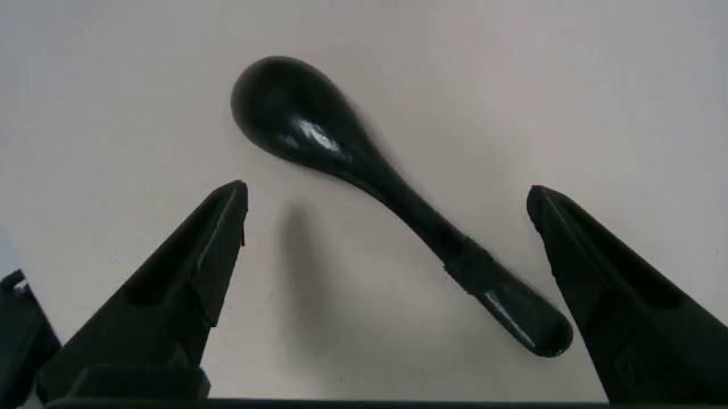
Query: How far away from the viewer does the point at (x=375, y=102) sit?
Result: I'd say 16 centimetres.
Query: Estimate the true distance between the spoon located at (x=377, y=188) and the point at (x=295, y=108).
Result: Straight line: 4 centimetres.
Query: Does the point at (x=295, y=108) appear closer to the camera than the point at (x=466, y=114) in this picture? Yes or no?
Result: Yes
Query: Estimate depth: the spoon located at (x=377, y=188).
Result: Maybe 14 centimetres.
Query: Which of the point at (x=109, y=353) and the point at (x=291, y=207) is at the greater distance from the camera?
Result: The point at (x=291, y=207) is further away.
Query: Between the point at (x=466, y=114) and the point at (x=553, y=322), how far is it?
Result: Estimated: 9 centimetres.
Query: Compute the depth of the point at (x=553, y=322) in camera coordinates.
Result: 14 centimetres.
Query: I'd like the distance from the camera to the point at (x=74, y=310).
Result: The depth is 14 centimetres.
